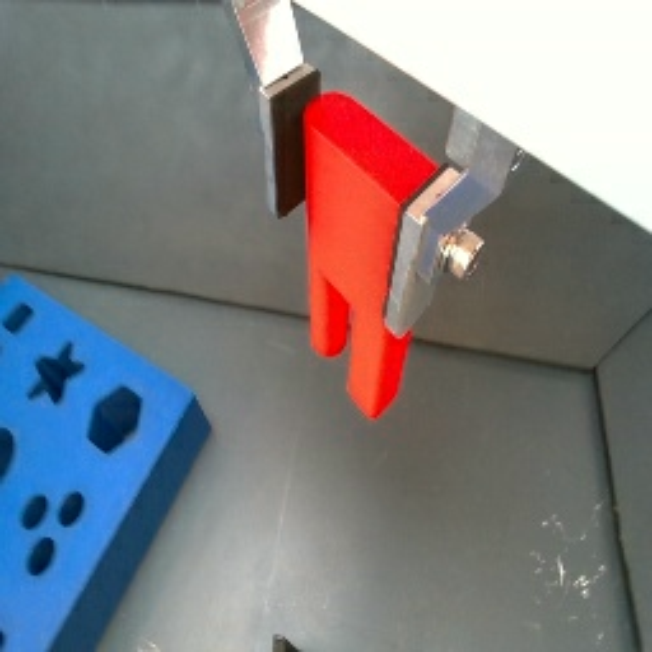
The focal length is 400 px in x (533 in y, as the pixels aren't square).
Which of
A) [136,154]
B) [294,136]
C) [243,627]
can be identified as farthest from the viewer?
[136,154]

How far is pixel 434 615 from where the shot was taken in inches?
11.01

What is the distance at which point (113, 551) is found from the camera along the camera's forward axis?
0.898 feet

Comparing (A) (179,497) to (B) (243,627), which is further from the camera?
(A) (179,497)

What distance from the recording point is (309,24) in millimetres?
344

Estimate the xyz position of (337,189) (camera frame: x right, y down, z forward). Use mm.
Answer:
(7, -37, 140)

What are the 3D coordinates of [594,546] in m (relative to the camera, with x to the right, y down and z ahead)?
(0.204, 0.121, 0.292)

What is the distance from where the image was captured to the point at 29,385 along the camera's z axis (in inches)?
12.85

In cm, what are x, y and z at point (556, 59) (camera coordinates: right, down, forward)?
(3.7, -3.1, 6.1)

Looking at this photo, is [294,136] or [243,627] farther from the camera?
[243,627]

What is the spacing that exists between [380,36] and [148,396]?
0.287 m

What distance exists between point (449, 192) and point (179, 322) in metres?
0.353

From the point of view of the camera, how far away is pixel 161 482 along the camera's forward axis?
0.305m

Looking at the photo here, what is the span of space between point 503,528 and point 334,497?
129mm

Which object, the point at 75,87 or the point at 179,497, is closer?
the point at 179,497

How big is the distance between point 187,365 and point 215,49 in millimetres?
223

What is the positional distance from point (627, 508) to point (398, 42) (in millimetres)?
325

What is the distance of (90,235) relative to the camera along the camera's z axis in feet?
1.399

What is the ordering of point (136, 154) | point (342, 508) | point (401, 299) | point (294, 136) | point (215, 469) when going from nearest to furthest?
1. point (401, 299)
2. point (294, 136)
3. point (342, 508)
4. point (215, 469)
5. point (136, 154)

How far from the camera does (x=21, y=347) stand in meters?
0.344

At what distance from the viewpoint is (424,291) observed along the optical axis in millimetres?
126

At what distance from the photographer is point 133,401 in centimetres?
33.3

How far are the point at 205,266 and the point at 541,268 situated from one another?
1.026 ft
